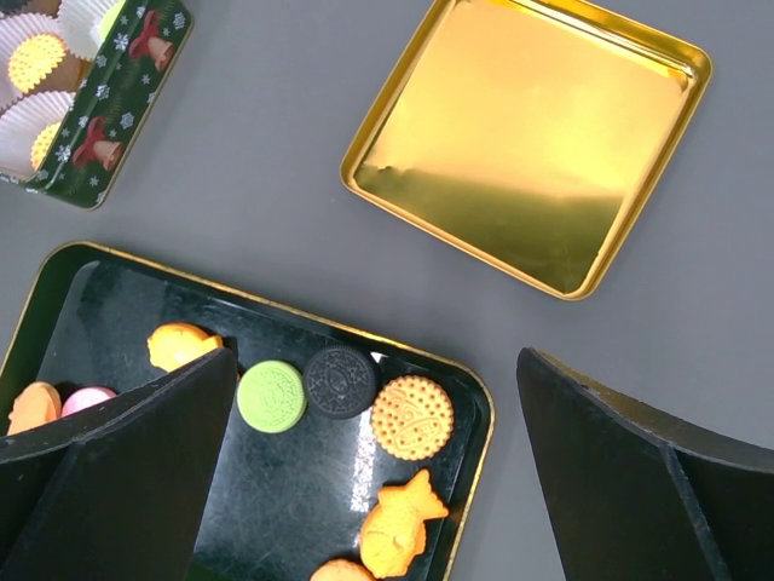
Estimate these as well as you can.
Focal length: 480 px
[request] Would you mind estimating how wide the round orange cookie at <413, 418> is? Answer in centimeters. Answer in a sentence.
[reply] The real-world width of the round orange cookie at <413, 418> is close to 5 cm.
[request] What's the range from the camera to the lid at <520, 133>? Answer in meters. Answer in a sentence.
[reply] From where the picture was taken, the lid at <520, 133> is about 0.30 m away.
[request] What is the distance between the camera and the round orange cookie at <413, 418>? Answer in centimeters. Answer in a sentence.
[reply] The round orange cookie at <413, 418> sits 27 cm from the camera.
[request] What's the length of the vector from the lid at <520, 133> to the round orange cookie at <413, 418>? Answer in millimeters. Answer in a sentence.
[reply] The real-world distance between the lid at <520, 133> and the round orange cookie at <413, 418> is approximately 188 mm.
